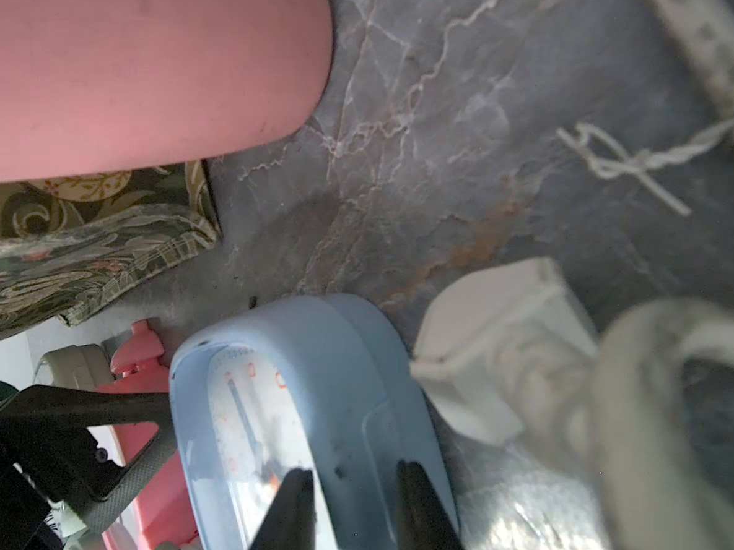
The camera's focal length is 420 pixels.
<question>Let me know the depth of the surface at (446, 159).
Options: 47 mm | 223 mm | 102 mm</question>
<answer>102 mm</answer>
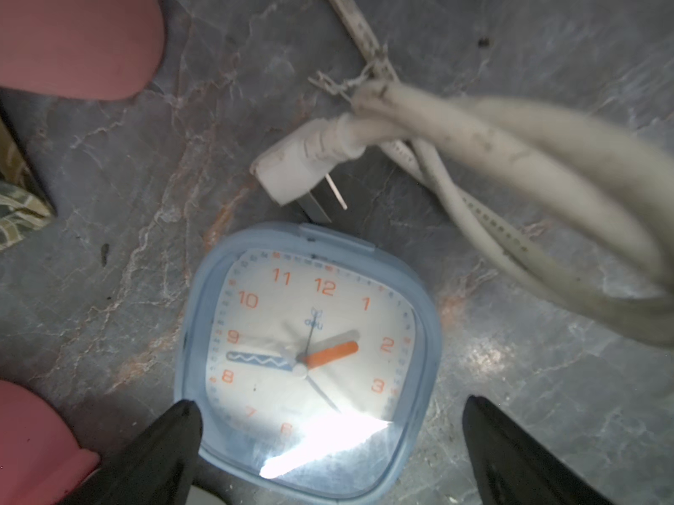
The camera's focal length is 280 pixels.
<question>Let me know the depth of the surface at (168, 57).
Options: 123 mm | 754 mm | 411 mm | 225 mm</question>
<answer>123 mm</answer>
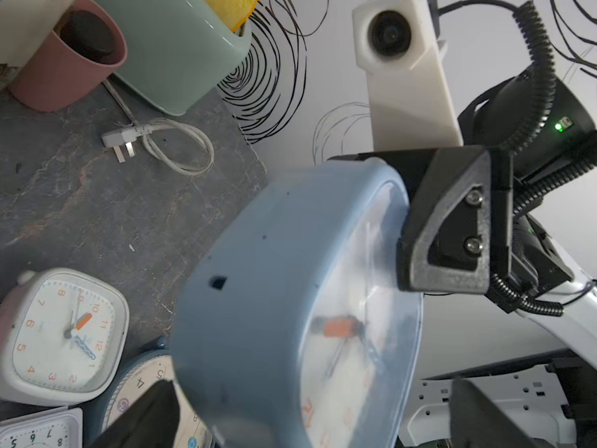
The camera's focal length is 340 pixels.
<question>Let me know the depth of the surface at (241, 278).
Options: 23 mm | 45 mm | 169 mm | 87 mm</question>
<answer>87 mm</answer>
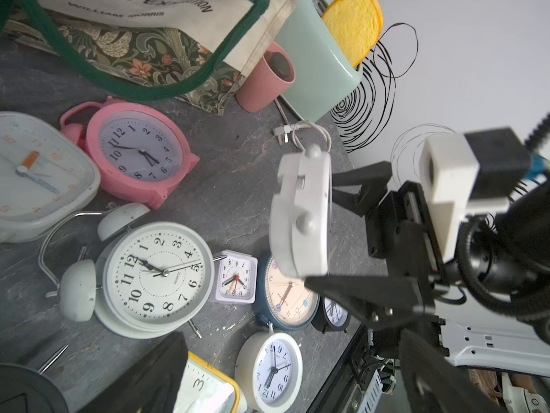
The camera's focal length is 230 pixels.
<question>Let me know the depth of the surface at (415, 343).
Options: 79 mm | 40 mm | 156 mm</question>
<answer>79 mm</answer>
